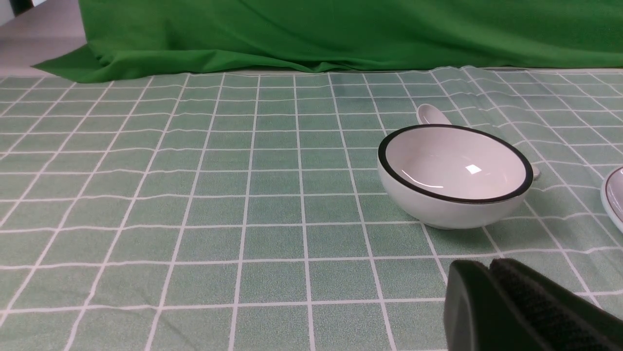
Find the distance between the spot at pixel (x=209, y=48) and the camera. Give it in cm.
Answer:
~61 cm
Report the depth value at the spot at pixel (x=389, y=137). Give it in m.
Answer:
~0.36 m
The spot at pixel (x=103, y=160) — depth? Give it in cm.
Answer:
~42 cm
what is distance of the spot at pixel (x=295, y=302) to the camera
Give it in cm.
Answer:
~29 cm
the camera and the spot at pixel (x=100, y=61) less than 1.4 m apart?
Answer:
Yep
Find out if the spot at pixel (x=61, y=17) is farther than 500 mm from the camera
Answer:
Yep
